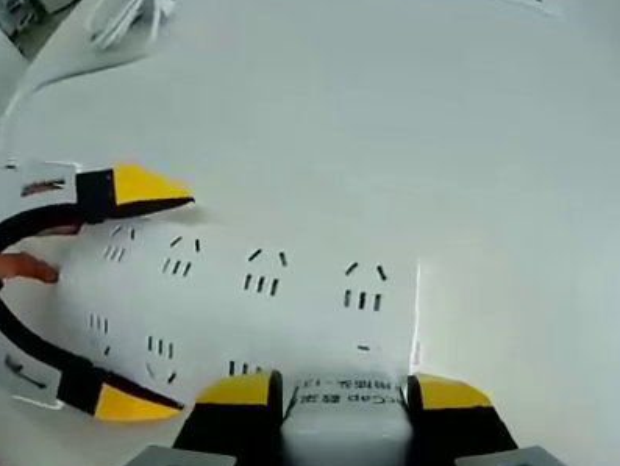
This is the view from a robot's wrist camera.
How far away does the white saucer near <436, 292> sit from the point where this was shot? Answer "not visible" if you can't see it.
not visible

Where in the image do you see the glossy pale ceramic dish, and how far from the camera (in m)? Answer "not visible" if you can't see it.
not visible

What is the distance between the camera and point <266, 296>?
Point <266, 296> sits about 0.150 m away.

